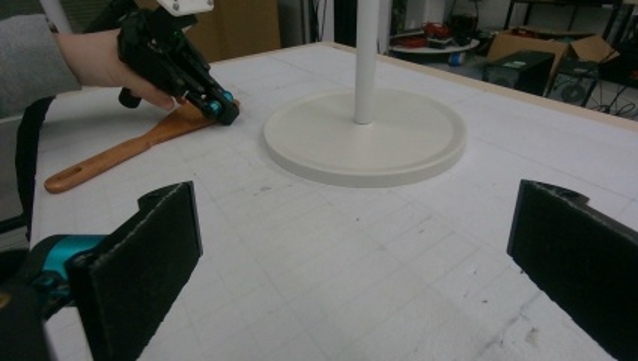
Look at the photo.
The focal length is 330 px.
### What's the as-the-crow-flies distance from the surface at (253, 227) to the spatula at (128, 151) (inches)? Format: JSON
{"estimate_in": 7}

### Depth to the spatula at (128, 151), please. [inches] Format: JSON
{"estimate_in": 13}

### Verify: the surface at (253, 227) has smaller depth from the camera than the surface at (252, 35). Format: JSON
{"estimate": true}

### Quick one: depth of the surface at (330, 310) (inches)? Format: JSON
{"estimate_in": 7}

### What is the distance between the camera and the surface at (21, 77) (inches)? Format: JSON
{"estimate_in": 13}

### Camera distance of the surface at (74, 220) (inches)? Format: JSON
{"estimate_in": 10}

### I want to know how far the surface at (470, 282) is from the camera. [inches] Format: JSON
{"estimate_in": 7}

